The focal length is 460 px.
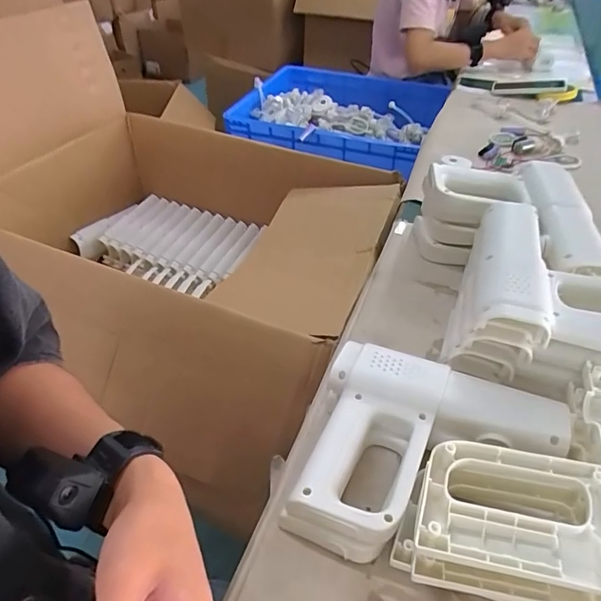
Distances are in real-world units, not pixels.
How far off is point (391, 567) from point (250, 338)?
0.29 m

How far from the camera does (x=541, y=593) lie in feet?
0.98

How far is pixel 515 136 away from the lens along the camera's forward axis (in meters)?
0.93

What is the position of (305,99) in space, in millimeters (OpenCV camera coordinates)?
(15, -559, 1274)

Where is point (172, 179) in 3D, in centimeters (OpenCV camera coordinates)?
(-30.6, -28.9, 109.6)

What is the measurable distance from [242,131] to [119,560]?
1.10m

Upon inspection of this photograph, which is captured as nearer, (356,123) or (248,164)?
(248,164)

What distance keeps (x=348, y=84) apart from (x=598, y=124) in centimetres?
69.8

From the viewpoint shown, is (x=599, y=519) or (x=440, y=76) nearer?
(x=599, y=519)

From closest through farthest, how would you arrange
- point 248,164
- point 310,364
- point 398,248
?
point 310,364 → point 398,248 → point 248,164

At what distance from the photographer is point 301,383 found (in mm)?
556

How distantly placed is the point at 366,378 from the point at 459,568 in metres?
0.17

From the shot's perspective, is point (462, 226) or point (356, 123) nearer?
point (462, 226)

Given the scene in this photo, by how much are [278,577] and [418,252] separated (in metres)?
0.43

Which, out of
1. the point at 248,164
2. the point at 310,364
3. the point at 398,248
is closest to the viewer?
the point at 310,364

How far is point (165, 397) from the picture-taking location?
1.950ft

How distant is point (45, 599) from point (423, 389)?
0.32m

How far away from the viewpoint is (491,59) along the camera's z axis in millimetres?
1295

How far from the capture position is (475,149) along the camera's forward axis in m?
0.90

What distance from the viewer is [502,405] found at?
0.41m

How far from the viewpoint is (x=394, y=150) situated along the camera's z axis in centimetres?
104.3

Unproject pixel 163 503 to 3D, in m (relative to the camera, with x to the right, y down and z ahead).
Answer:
(-0.083, 0.123, 0.277)

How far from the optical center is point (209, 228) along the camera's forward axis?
1.07 meters
